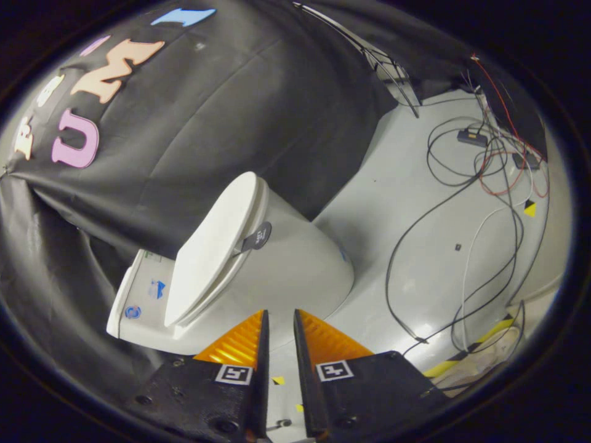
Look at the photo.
Query: i need the depth for the pale grey floor seen at (376, 203)
Use a full sentence.
Result: Along the camera's viewing axis, the pale grey floor seen at (376, 203) is 519 millimeters out.
Query: distance from camera to the surface at (220, 147)? Use a full sentence.
Result: The estimated depth of the surface at (220, 147) from the camera is 548 millimeters.
Query: How far away does the surface at (393, 106) sit from the point where this was shot? Use a full sentence.
Result: Looking through the camera, the surface at (393, 106) is about 636 millimeters away.
